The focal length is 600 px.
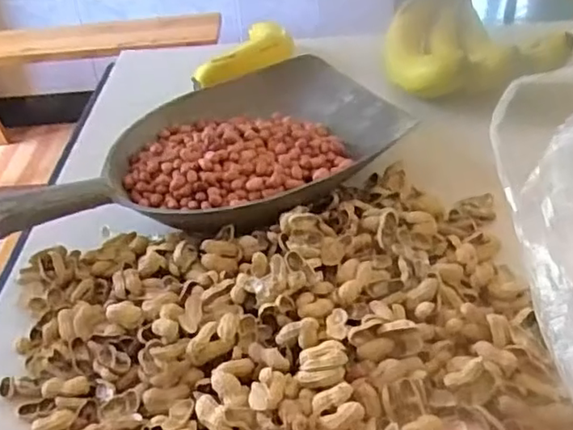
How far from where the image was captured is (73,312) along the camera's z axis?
39.8cm

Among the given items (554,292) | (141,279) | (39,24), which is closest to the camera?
(554,292)

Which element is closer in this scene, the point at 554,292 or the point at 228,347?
the point at 554,292

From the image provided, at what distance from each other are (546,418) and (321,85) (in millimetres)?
352

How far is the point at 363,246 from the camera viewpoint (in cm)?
41.6

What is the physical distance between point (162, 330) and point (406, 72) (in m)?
0.362

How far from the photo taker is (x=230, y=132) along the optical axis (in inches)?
20.27

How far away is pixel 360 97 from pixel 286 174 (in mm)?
120

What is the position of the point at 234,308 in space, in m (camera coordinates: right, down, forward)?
(-0.032, 0.059, 0.378)

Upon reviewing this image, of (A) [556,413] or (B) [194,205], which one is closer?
(A) [556,413]

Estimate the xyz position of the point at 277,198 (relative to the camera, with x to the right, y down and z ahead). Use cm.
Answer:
(-0.7, -1.3, 45.7)

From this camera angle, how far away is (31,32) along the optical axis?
156.4 centimetres

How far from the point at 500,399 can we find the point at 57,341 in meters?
0.270

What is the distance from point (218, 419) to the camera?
0.317 meters

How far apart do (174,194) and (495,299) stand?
24.3 cm

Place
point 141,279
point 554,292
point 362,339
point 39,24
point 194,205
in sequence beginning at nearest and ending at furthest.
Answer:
point 554,292 < point 362,339 < point 141,279 < point 194,205 < point 39,24

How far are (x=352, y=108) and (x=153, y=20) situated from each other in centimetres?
120.8

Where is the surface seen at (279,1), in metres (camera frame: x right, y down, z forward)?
(-0.020, -0.580, 1.635)

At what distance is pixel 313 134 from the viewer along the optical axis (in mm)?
515

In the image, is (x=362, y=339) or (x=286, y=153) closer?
(x=362, y=339)

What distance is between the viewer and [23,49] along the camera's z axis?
1.570m

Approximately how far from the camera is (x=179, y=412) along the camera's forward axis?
33.3cm

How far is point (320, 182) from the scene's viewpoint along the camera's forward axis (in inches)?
18.43
